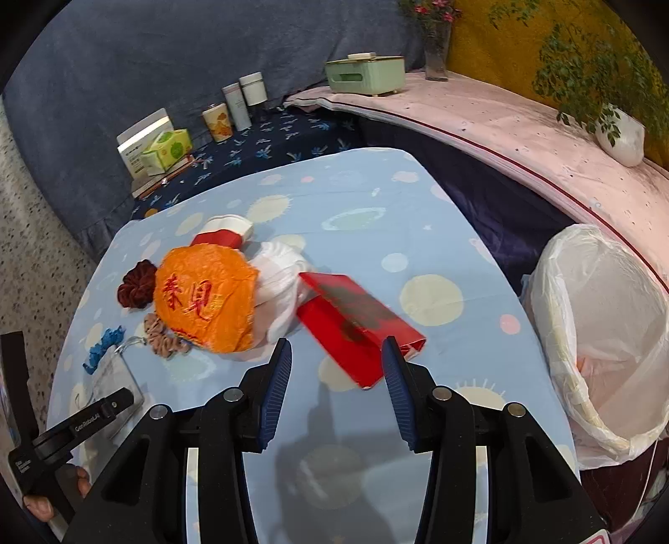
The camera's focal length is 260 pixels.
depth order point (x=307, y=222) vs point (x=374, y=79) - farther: point (x=374, y=79)
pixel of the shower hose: shower hose not visible
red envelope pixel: (x=356, y=324)
